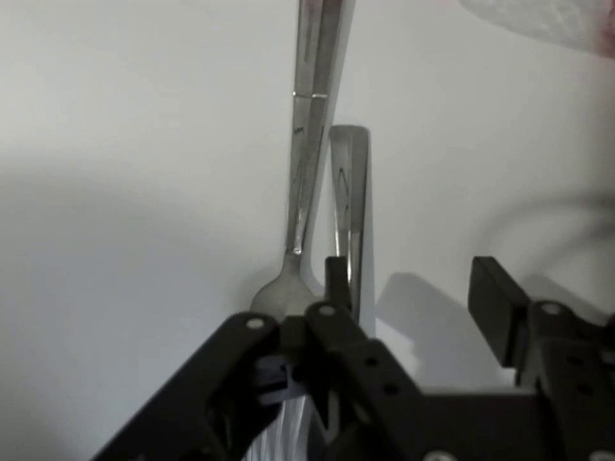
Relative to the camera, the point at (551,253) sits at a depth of 20 cm.
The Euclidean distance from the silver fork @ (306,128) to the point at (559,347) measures 13 cm.
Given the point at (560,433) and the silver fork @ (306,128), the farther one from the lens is the silver fork @ (306,128).
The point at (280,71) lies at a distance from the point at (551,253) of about 14 cm.
